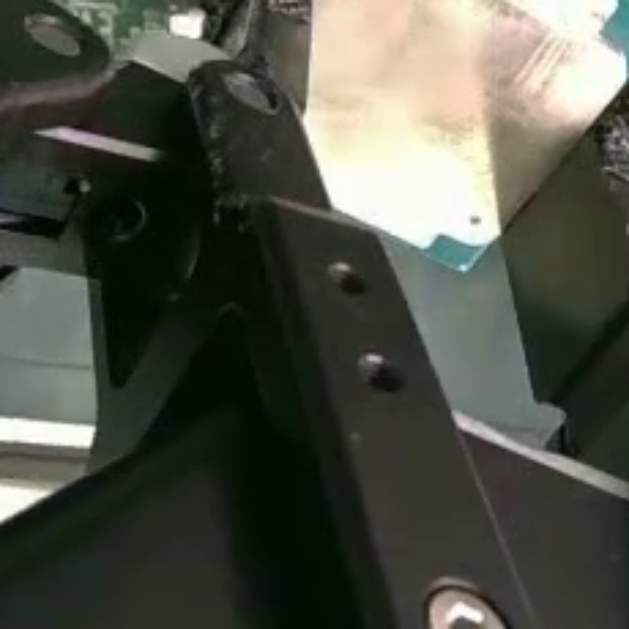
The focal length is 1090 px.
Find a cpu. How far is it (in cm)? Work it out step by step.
Location: (474, 75)
Edges: (311, 3), (576, 140)
Size in pixels = sqrt((576 - 311)^2 + (140 - 3)^2) = 298 px
Actual size ≈ 4.2 cm
Depth = focal length * actual size / size in pixels = 1090 * 4.2 / 298 = 15.4 cm
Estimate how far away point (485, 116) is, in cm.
14.8
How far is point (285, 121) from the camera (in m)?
0.11
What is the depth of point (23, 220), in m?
0.10
